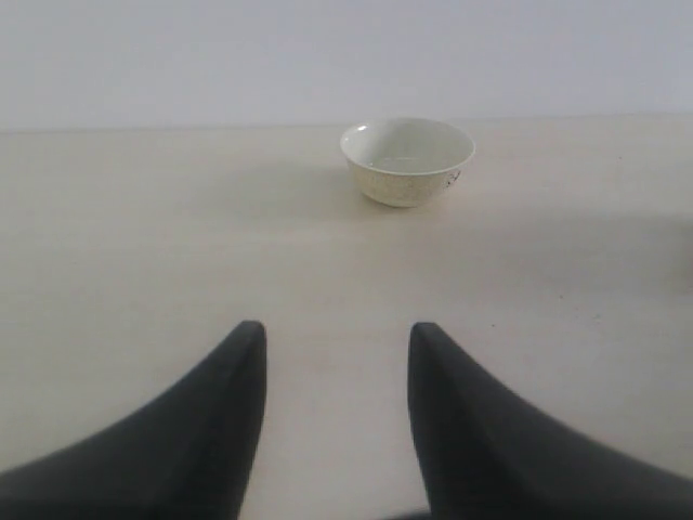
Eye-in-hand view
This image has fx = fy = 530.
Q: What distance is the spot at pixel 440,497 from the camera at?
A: 93 millimeters
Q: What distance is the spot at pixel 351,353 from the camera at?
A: 357 millimeters
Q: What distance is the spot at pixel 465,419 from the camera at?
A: 78 millimeters
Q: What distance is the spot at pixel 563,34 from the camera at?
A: 631 millimeters
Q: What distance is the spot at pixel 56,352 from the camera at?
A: 362 millimeters
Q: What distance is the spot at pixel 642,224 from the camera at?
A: 481 millimeters
